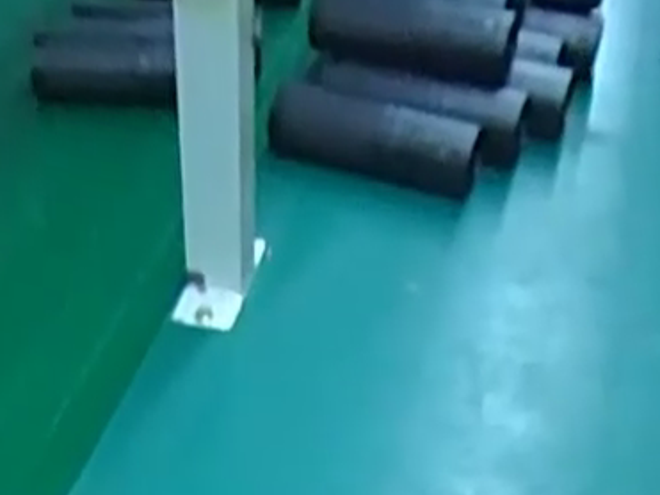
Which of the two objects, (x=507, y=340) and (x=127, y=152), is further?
(x=127, y=152)

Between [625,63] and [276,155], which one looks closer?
[276,155]

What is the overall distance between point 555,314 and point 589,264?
7.1cm

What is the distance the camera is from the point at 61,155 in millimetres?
1221

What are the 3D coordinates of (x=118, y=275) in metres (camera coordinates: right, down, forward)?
(-0.209, 0.028, 1.238)

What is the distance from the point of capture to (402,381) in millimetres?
796

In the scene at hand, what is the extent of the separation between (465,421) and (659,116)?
0.551 meters

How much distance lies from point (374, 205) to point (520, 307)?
6.08 inches

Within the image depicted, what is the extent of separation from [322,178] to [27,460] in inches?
23.54

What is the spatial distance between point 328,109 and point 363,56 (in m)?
0.062

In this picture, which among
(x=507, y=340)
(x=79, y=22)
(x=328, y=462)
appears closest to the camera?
(x=328, y=462)

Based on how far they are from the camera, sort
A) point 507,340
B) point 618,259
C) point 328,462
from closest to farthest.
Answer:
point 328,462 < point 507,340 < point 618,259

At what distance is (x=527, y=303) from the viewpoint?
2.794ft

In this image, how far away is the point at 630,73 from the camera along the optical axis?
117.7 cm

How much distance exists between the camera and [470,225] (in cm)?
92.3

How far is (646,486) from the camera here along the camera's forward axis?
0.716m

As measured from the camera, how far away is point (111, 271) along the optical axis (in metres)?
1.243

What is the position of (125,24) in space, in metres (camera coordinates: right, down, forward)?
(-0.182, -0.199, 1.133)

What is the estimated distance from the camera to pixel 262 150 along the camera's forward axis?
95.7 cm

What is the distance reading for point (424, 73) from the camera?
997 mm

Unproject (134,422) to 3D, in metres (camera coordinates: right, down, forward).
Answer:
(-0.118, 0.106, 0.751)

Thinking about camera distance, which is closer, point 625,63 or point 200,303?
point 200,303

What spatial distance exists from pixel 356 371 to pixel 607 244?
9.46 inches
